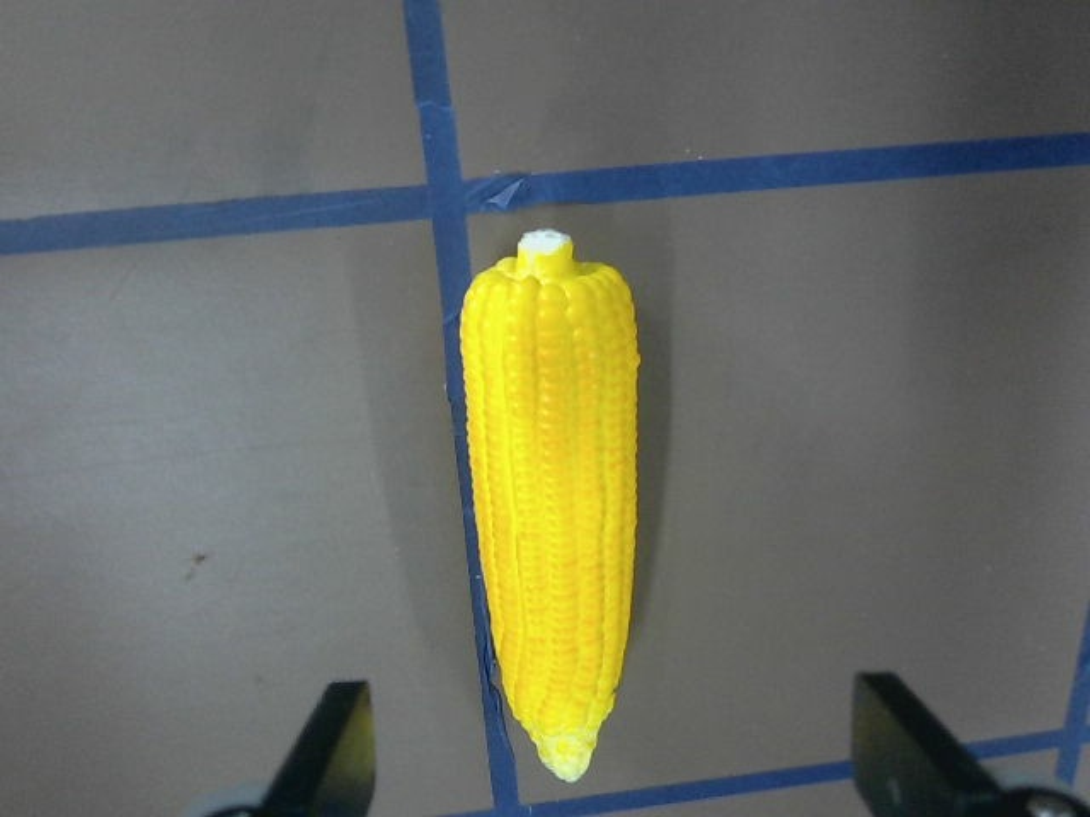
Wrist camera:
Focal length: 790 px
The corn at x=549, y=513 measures 4.9 centimeters across.
